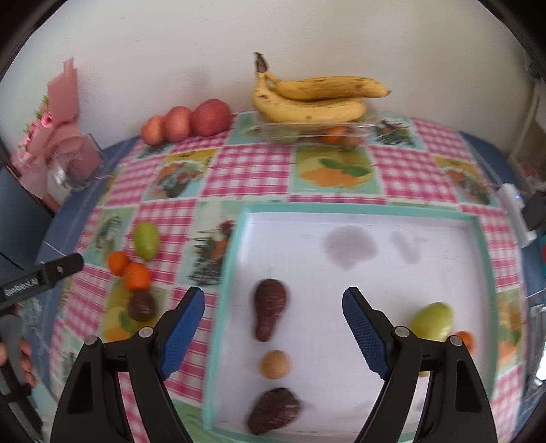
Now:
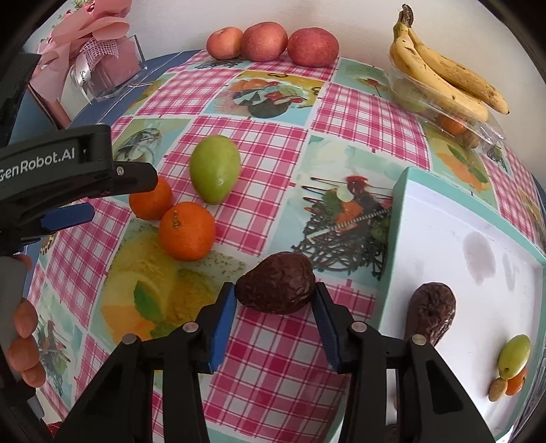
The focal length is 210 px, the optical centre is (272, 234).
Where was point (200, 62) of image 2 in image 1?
[140, 151]
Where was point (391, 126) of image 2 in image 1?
[260, 169]
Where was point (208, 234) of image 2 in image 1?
[145, 279]
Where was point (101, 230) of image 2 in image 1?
[97, 287]
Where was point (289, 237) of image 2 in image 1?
[186, 271]
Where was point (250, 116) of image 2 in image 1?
[167, 198]
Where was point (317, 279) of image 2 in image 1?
[202, 291]
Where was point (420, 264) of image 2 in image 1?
[270, 268]
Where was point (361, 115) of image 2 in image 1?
[237, 170]
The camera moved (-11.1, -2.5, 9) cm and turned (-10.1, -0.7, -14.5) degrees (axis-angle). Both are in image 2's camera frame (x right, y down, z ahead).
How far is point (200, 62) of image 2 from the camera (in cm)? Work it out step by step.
Same point in image 1: (140, 151)
Lens distortion: too large to triangulate
Depth by eye ~ 26.8 cm
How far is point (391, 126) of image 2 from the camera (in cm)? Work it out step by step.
Same point in image 1: (260, 169)
Lens distortion: too large to triangulate
Depth by eye ~ 17.5 cm
